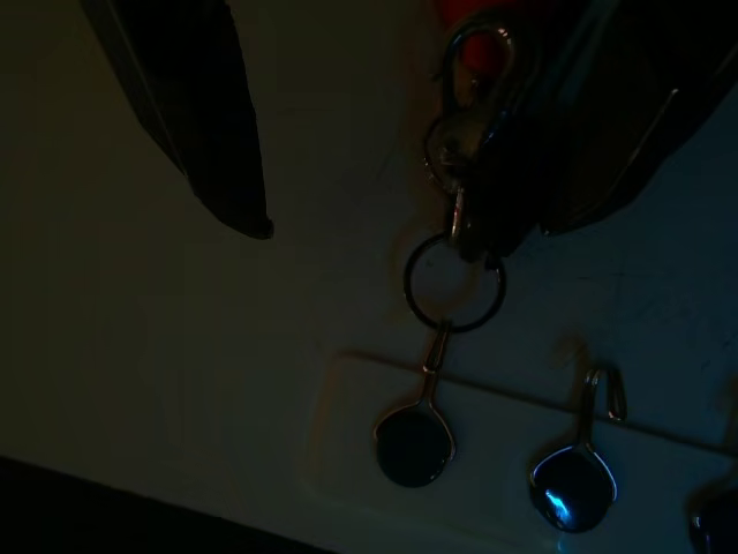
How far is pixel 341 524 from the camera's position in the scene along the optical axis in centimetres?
12.1

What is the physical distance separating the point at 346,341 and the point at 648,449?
0.078 metres

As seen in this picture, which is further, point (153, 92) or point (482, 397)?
point (482, 397)

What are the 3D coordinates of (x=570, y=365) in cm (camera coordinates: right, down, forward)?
(5.0, 2.3, 11.6)

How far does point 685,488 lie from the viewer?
110 millimetres

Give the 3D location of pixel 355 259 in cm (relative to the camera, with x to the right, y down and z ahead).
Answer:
(-0.4, -0.3, 12.2)

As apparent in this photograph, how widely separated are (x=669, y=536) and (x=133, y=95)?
0.143 metres

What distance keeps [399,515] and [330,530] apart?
0.019 m

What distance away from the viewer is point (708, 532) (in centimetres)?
10.8

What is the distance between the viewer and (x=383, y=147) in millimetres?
118

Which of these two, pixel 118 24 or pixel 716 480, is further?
pixel 716 480

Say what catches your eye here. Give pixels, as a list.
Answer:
- ring [454, 285]

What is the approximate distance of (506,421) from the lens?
0.116 m

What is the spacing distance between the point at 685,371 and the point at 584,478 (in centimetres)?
3.6

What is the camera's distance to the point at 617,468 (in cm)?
11.2

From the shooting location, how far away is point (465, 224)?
105 mm

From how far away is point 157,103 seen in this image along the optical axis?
6.9 centimetres
